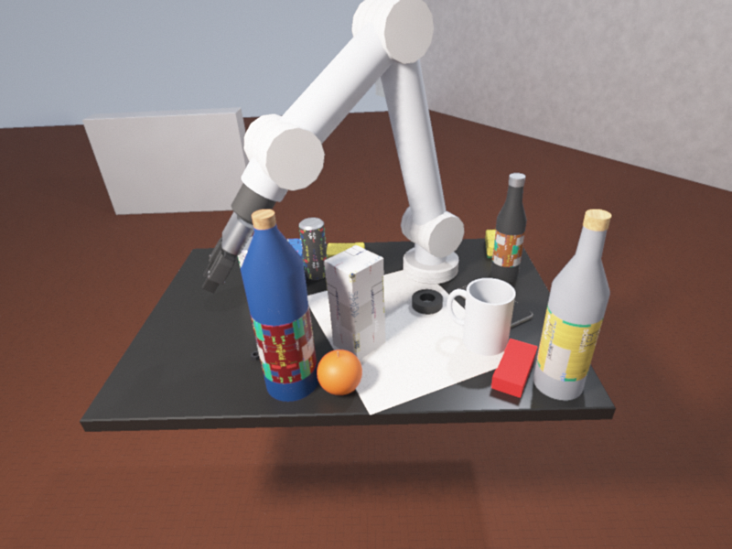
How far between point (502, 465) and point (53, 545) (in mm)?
1237

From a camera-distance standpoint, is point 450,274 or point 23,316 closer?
point 450,274

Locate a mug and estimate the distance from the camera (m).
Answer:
(484,317), 0.782 m

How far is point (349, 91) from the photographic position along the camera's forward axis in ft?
2.376

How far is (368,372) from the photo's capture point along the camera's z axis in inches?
31.55

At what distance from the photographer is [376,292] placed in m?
0.791

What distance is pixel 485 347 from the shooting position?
814mm

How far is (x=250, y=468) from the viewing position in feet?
4.574

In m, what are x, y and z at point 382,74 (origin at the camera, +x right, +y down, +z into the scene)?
(0.029, -0.340, 0.795)

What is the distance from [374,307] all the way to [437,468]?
78.5 cm

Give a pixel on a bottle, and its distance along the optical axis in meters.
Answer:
(279, 311), 0.661 meters

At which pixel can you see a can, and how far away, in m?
[313,247], 1.010 m

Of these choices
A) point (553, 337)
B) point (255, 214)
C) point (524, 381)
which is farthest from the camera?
point (524, 381)

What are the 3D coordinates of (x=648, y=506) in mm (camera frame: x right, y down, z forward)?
(751, 617, 1243)

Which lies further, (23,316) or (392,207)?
(392,207)

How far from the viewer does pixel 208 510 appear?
1.290m

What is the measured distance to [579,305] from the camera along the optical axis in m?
0.638

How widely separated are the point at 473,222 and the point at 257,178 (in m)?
2.151

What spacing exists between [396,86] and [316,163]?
0.212 meters

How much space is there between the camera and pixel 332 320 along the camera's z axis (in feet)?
2.728
